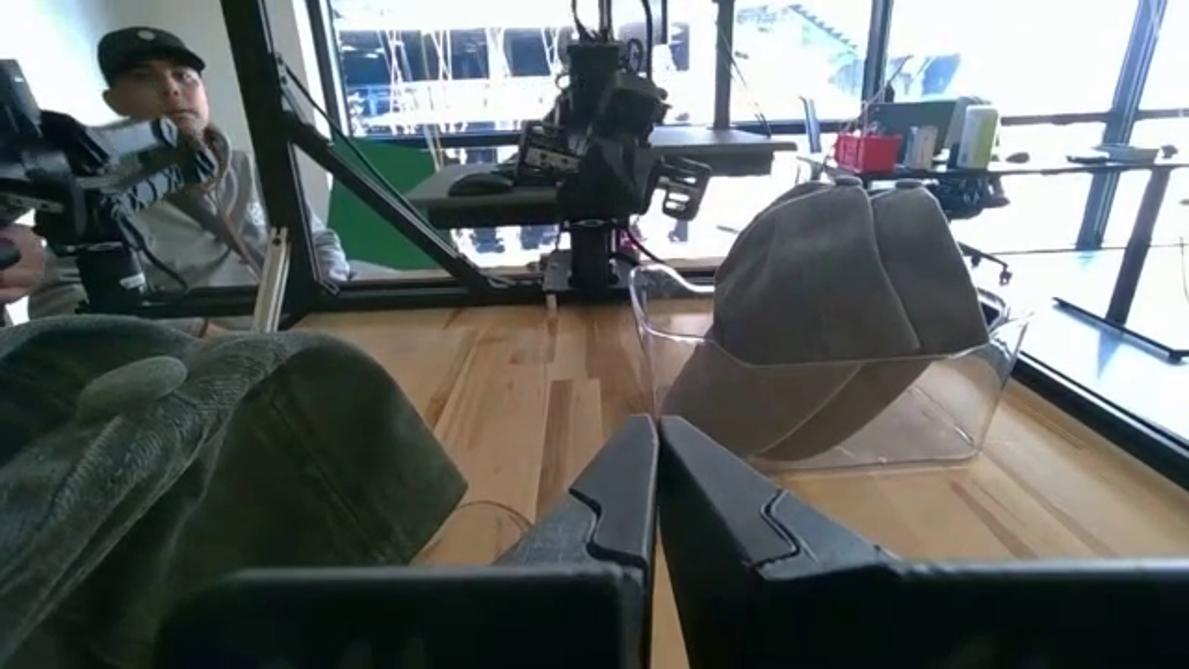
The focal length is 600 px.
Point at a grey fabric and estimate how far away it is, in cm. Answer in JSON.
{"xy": [844, 288], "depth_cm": 35.5}
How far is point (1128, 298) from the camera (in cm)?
289.8
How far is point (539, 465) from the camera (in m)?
0.420
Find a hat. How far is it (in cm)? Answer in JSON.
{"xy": [134, 45], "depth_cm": 127.8}
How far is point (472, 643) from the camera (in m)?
0.034
